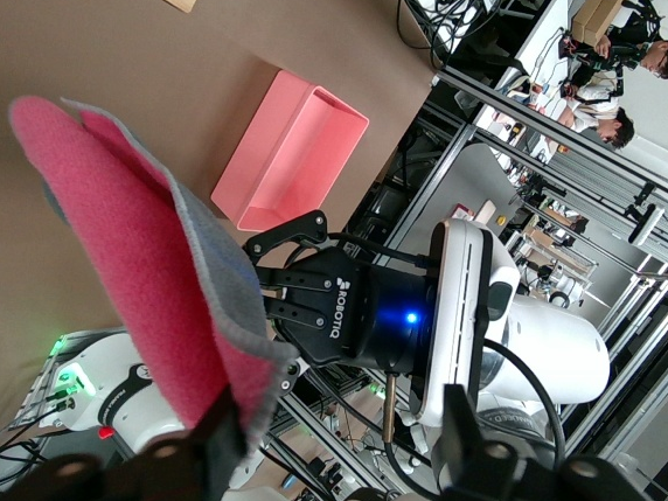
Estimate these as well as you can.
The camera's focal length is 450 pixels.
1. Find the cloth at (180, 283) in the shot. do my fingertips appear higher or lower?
Lower.
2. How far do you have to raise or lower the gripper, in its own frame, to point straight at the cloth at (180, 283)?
4.0 cm up.
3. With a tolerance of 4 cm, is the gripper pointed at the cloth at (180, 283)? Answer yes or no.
No.
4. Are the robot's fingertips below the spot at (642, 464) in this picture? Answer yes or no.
No.
